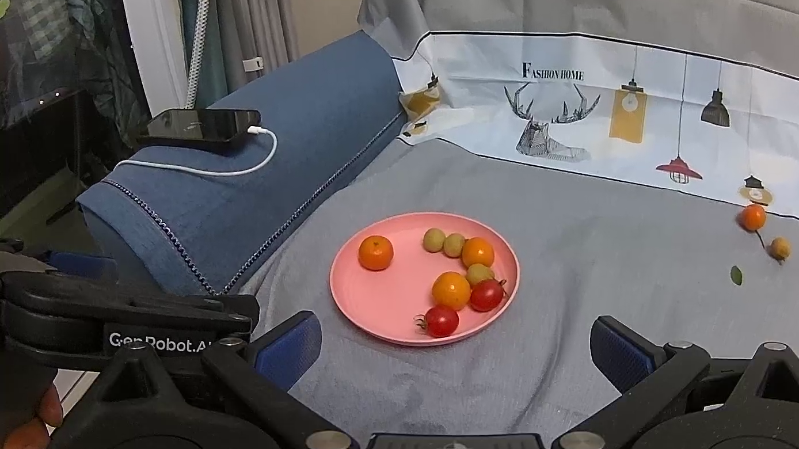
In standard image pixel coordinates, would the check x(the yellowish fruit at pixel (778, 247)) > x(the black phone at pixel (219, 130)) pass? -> yes
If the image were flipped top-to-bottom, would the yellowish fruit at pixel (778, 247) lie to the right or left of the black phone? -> right
